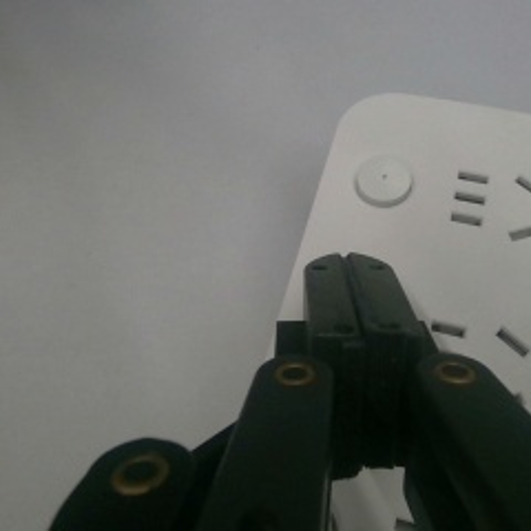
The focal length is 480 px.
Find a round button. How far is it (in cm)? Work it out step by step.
Position in the image: (383, 173)
Opposite edges: (357, 181), (412, 181)
Size in the image = 412 − 357 = 55 px
True size ≈ 1.4 cm
Depth = focal length × true size / size in the image = 480 × 1.4 / 55 = 12.2 cm
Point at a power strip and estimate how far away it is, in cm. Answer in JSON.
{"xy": [450, 198], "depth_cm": 12.4}
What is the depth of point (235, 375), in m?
0.142
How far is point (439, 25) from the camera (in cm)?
19.5
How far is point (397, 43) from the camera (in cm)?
19.3
